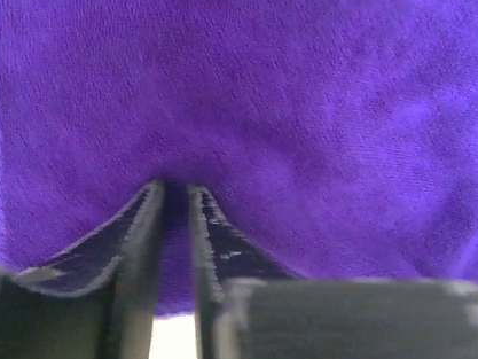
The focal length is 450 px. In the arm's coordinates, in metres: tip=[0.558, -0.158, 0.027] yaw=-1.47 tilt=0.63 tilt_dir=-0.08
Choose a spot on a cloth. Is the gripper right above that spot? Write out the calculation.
Cloth: at (287, 92)
Going straight down, the gripper lands at: (174, 190)
Gap right in the picture ≈ 0.038 m
Gap up in the picture ≈ 0.033 m
Picture right, in the arm's axes = (cos(yaw), sin(yaw)) = (cos(-1.47), sin(-1.47)) = (0.101, -0.995)
Picture up, in the arm's axes = (-sin(yaw), cos(yaw)) = (0.995, 0.101)
Move = gap right · picture right + gap up · picture up = 0.038 · (0.101, -0.995) + 0.033 · (0.995, 0.101) = (0.037, -0.034) m
Target = tip + move = (0.558, -0.158) + (0.037, -0.034) = (0.595, -0.192) m
Distance to move = √(0.037² + (-0.034)²) = 0.050 m
Lined up (within 0.02 m)? 0.050 ≥ 0.02, so no
